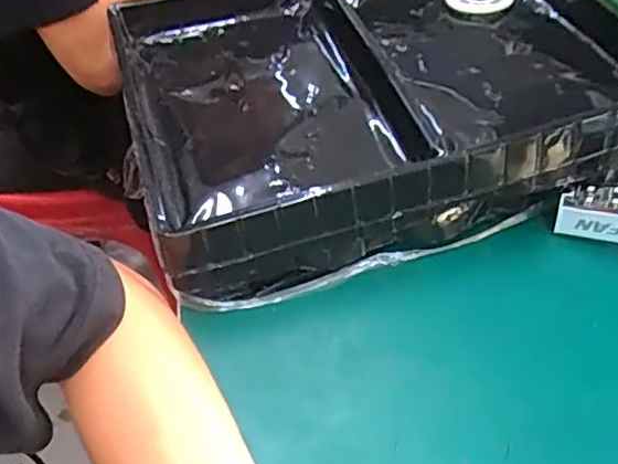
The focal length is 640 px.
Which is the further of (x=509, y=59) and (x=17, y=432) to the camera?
(x=509, y=59)

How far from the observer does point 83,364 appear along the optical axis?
34.2 cm

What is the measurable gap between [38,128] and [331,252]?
54.8 centimetres

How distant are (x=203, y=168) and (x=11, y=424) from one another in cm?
23.5

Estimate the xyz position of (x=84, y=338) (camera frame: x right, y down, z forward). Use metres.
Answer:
(-0.122, 0.058, 0.341)

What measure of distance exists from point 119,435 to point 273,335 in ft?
0.421

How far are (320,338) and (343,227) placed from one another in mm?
75

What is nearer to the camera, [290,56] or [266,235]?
[266,235]

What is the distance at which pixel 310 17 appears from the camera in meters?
0.577

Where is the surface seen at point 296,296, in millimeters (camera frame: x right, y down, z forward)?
(-9, 45, 437)

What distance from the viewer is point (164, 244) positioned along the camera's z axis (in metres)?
0.388

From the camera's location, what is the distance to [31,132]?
83.3 centimetres

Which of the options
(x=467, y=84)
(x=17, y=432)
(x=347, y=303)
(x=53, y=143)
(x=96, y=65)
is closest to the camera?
(x=17, y=432)

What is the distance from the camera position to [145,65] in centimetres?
54.8

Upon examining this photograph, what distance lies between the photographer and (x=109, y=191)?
0.881 m

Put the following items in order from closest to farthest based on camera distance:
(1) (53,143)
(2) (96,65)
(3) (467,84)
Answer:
(3) (467,84) → (2) (96,65) → (1) (53,143)

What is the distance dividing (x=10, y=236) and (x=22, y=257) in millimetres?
12

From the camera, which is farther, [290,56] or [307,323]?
[290,56]

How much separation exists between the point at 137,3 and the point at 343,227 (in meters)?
0.305

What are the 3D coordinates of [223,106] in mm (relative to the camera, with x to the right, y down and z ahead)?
(-70, -100, 530)

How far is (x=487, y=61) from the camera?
21.61 inches

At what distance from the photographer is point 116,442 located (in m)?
0.322

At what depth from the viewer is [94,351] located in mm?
339
